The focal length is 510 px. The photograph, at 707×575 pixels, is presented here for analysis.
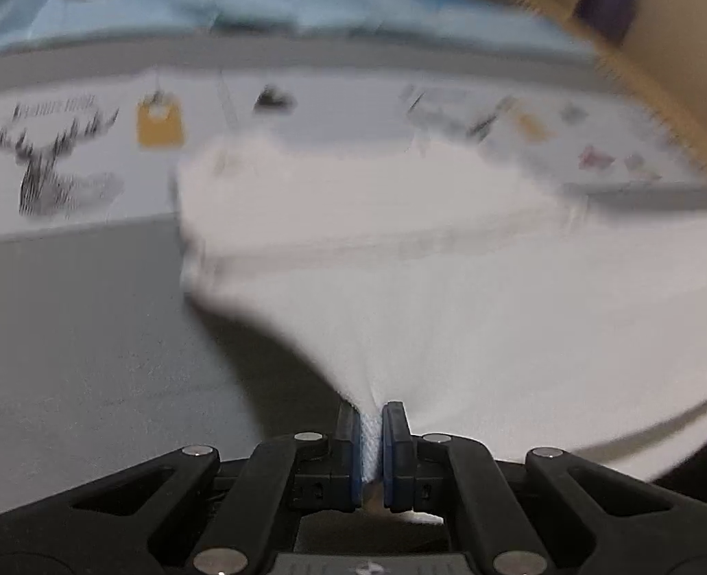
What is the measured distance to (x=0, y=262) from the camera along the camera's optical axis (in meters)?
0.414

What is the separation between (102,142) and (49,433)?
373 millimetres

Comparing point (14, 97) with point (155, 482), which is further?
point (14, 97)

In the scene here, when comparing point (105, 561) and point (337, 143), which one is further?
point (337, 143)

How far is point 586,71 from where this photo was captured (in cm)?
116.5

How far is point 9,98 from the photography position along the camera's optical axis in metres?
0.576

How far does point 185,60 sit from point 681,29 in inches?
60.06

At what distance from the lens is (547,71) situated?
3.505 ft

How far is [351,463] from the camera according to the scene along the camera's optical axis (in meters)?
0.102

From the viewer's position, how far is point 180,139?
59.2 cm

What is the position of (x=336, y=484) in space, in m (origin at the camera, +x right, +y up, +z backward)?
(-0.004, -0.039, -0.097)

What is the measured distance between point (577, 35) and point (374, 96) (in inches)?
37.20

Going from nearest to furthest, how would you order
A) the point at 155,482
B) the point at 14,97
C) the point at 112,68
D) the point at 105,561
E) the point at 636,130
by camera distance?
the point at 105,561, the point at 155,482, the point at 14,97, the point at 112,68, the point at 636,130

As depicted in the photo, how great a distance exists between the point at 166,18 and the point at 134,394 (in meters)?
0.714

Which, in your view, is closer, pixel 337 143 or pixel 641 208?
pixel 337 143

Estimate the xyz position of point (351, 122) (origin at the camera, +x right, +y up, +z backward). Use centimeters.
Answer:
(-0.4, 23.5, -70.5)

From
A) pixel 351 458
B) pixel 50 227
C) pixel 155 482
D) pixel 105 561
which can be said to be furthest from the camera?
pixel 50 227

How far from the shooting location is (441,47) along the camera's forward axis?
0.985m

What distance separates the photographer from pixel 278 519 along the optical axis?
75 millimetres

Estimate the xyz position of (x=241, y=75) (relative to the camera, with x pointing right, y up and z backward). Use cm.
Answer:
(-17.5, 32.8, -73.1)

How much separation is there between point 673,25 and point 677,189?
0.896m

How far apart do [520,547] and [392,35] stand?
3.357ft

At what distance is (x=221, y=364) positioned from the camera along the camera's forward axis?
1.350 ft
